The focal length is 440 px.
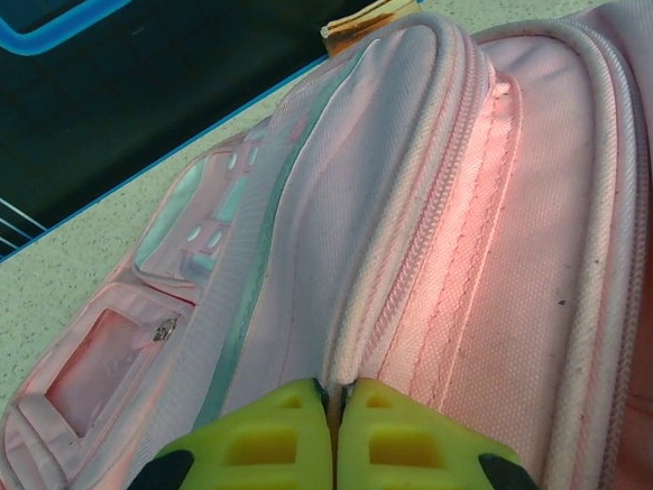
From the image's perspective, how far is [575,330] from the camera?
9.2cm

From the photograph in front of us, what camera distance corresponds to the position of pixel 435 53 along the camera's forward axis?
0.373 ft

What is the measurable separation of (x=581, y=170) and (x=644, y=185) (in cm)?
1.4

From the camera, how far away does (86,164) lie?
45.9 cm

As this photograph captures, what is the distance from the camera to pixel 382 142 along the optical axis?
0.362 feet

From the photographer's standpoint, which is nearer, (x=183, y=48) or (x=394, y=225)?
(x=394, y=225)

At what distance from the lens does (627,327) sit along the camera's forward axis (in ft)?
0.302

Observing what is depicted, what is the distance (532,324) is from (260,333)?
7.1cm

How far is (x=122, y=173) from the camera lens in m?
0.489

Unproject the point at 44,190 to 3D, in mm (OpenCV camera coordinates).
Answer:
(-296, -58, 455)

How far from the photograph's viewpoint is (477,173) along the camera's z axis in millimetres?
115

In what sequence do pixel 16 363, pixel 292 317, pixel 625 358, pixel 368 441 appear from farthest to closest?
pixel 16 363 → pixel 292 317 → pixel 625 358 → pixel 368 441

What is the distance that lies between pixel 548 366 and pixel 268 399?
5.9cm

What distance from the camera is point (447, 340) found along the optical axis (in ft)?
0.333

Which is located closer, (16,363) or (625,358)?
(625,358)

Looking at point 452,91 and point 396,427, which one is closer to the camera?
point 396,427

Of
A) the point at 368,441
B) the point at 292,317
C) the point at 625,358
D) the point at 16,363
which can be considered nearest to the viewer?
the point at 368,441

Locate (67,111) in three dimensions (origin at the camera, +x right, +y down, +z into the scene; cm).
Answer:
(-24.5, -12.7, 41.2)

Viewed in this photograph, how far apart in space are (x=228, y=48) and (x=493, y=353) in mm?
442

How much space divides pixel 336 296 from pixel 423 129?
0.145 ft

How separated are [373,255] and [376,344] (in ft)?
0.062

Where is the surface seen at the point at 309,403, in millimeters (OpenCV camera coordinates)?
(-3, 28, 79)

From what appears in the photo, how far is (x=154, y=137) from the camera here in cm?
47.7
